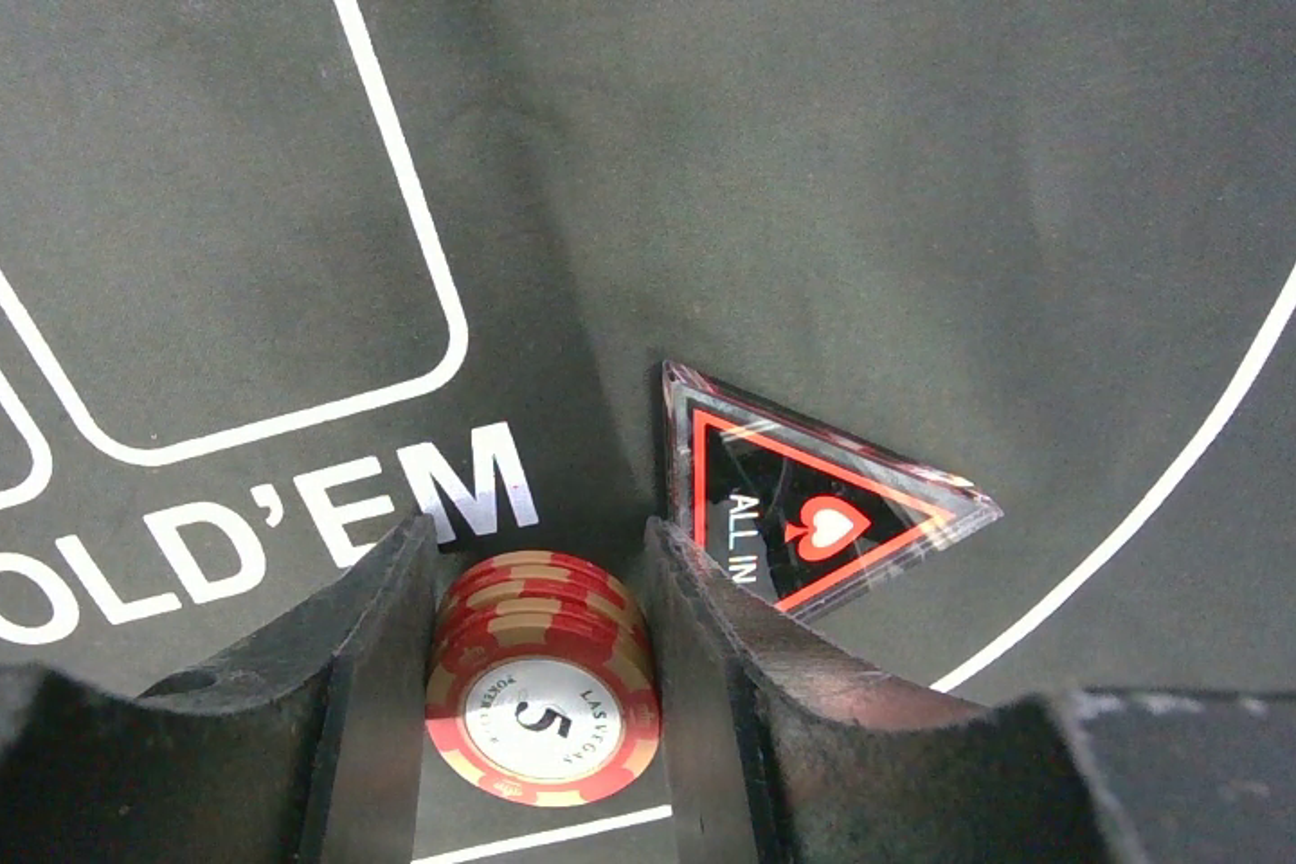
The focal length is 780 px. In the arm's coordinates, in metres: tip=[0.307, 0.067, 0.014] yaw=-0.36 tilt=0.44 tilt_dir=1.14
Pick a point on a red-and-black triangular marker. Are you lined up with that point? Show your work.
Red-and-black triangular marker: pixel (814, 512)
Going straight down, the gripper lands at: (541, 580)
Error right in the image ≈ 0.054 m
Error up in the image ≈ 0.011 m
Image right, in the arm's axes = (cos(yaw), sin(yaw)) = (cos(-0.36), sin(-0.36)) = (0.936, -0.352)
Image up, in the arm's axes = (-sin(yaw), cos(yaw)) = (0.352, 0.936)
Move = error right × image right + error up × image up = 0.054 × (0.936, -0.352) + 0.011 × (0.352, 0.936) = (0.054, -0.009) m
Goal = tip + move = (0.307, 0.067) + (0.054, -0.009) = (0.361, 0.058) m
Distance to move = √(0.054² + (-0.009)²) = 0.055 m
Lined up (within 0.02 m)? 0.055 ≥ 0.02, so no
